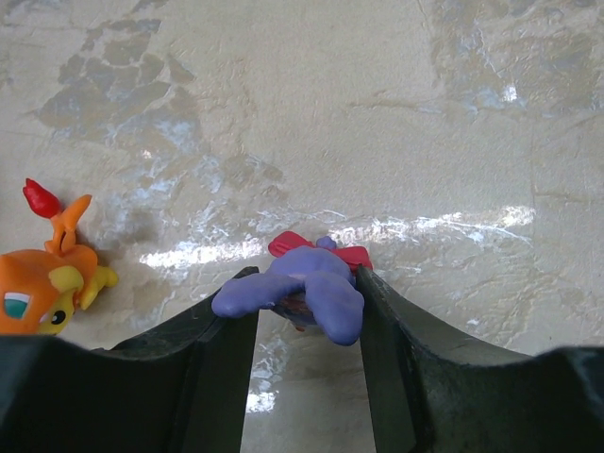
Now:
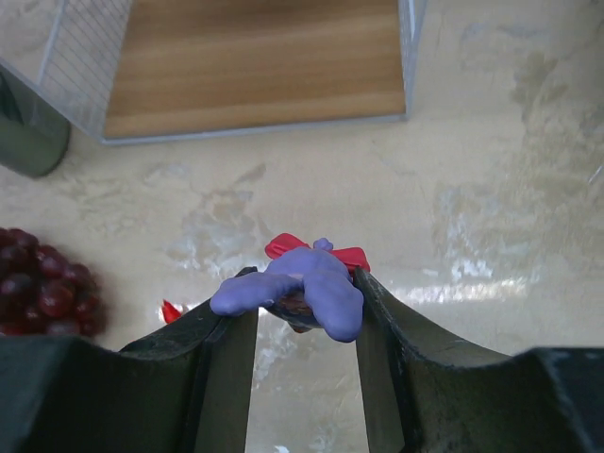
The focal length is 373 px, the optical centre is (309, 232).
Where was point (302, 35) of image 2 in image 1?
out of view
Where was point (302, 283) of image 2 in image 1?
moved
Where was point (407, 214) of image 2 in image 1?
[391, 27]
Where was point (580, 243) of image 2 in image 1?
out of view
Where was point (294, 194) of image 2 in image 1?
[221, 16]
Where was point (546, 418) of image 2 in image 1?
on the gripper
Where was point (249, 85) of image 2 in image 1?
out of view
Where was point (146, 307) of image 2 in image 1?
[15, 196]
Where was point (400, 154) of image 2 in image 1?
out of view
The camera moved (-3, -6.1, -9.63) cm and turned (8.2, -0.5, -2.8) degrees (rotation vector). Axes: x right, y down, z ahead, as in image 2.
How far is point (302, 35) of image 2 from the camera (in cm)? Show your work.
Match in image 1: out of view, so can't triangulate
Depth ≈ 35.8 cm
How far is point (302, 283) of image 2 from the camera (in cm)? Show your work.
Match in image 1: it moved, so can't triangulate
Depth ≈ 11.6 cm
